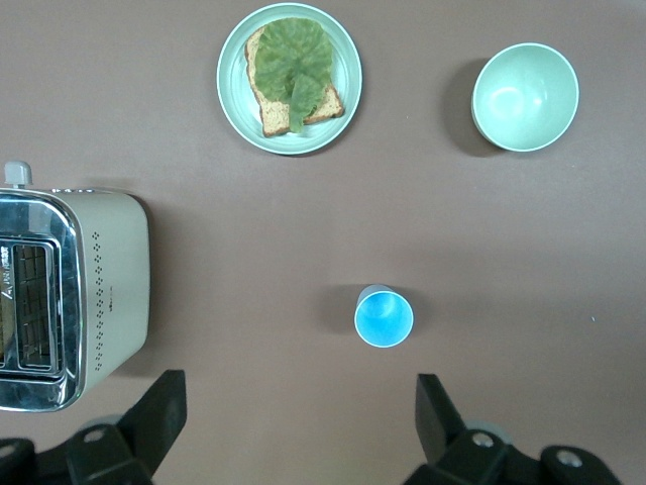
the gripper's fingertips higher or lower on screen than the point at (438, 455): higher
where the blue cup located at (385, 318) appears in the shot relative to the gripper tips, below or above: above
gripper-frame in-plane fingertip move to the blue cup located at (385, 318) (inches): right: 3.8, then down: 3.2
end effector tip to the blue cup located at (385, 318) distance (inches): 16.9
